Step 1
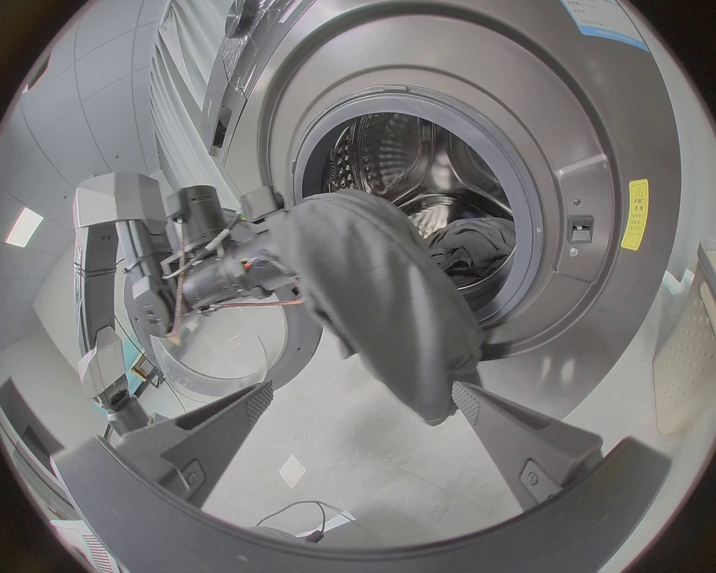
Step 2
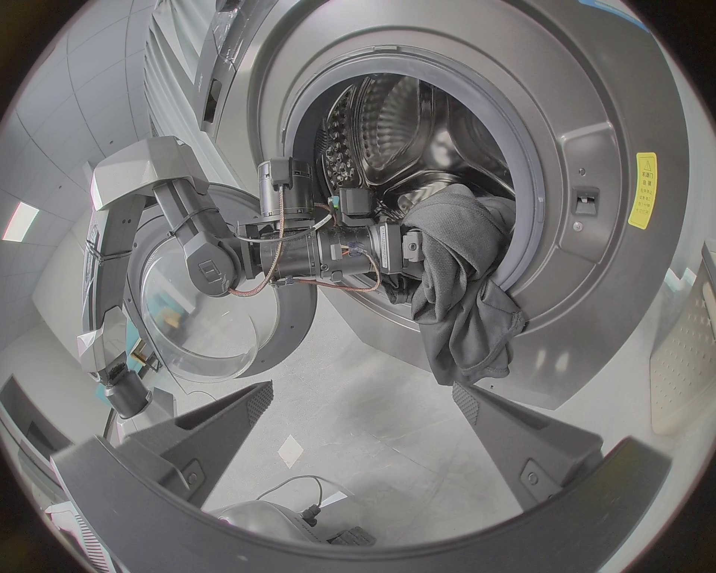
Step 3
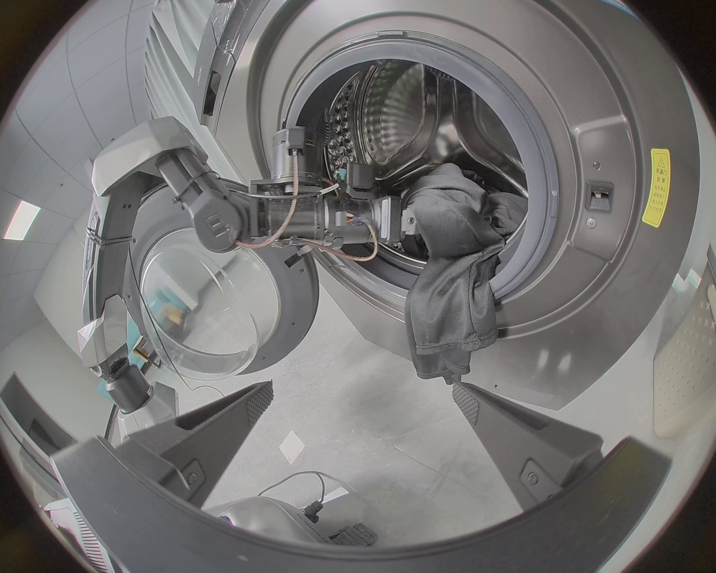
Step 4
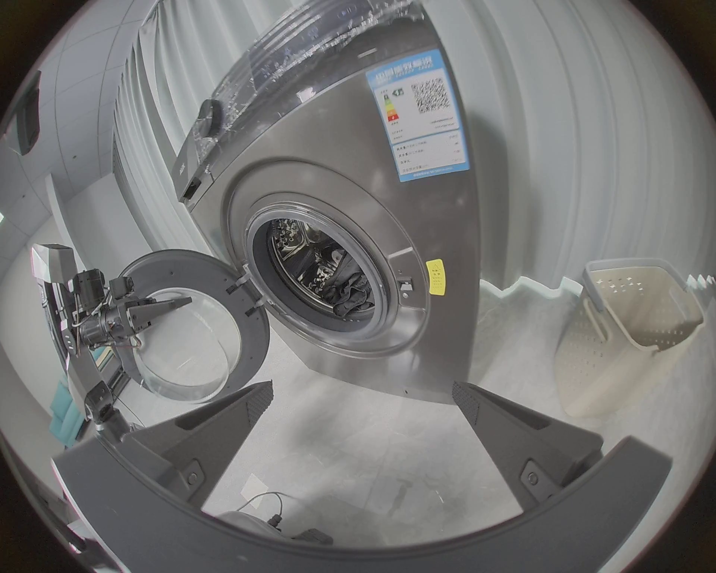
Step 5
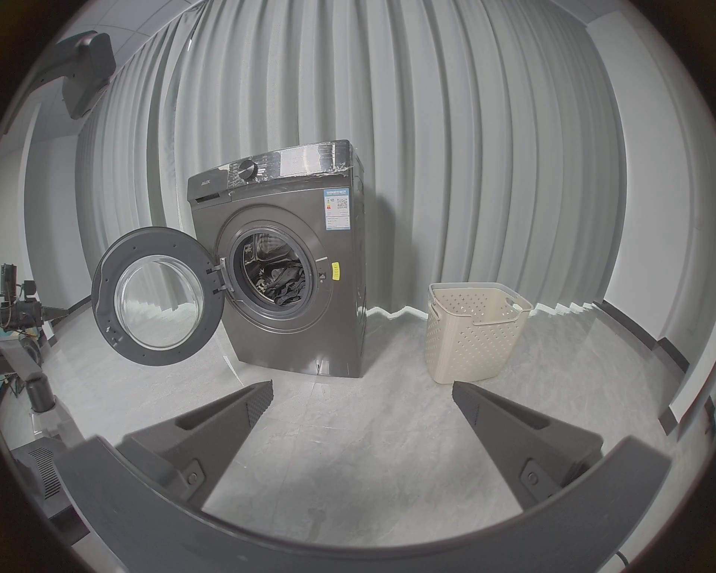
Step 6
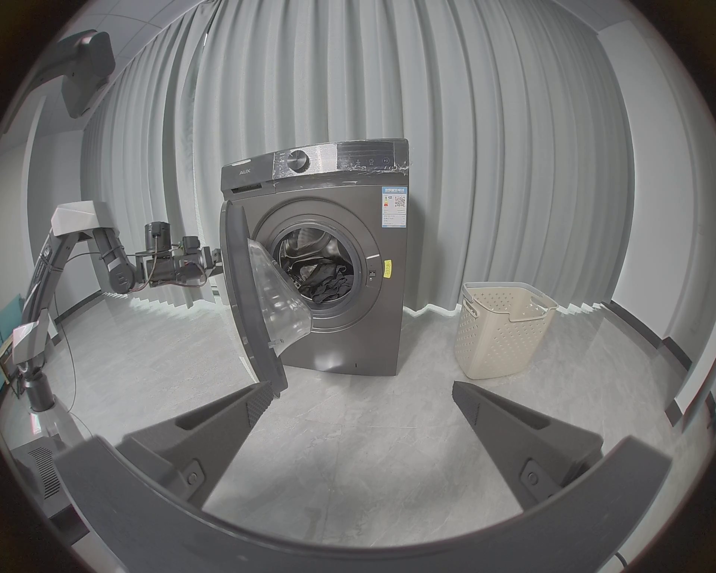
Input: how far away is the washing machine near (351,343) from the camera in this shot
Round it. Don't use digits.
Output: Twenty-eight inches
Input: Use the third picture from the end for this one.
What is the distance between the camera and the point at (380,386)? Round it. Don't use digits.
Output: Twenty-two inches
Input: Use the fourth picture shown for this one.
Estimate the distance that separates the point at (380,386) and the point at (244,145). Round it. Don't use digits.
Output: Twenty-six inches
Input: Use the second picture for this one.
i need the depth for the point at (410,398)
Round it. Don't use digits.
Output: Nineteen inches
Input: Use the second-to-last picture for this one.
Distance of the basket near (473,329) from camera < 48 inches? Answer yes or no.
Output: Yes
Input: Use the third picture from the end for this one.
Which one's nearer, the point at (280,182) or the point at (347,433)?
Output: The point at (280,182)
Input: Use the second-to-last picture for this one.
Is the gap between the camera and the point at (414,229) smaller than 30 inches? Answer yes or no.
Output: No
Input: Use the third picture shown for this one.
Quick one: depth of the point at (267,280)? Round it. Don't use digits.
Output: Fourteen inches
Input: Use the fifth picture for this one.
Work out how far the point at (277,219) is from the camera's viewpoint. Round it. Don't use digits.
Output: Twenty-one inches
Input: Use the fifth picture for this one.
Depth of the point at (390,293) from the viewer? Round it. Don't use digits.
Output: Forty-six inches
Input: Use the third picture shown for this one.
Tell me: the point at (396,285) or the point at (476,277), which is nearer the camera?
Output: The point at (476,277)
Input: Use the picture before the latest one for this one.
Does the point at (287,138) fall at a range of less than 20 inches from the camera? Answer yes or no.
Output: No
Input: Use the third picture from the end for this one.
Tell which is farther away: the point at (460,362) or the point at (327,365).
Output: The point at (327,365)
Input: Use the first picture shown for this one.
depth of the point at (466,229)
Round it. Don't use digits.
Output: Twelve inches
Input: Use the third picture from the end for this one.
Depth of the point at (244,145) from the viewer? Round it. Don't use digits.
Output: Eight inches
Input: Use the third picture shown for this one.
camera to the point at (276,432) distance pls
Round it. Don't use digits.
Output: Twenty-two inches
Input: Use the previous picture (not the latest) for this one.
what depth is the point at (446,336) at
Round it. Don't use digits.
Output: Twenty-five inches
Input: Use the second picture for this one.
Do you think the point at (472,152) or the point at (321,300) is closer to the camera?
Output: The point at (472,152)
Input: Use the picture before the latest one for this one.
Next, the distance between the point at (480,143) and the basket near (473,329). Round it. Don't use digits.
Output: Thirty-eight inches
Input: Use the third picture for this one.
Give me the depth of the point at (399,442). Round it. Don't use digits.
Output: Sixteen inches
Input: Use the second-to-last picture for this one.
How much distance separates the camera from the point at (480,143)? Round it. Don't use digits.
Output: Thirty-one inches
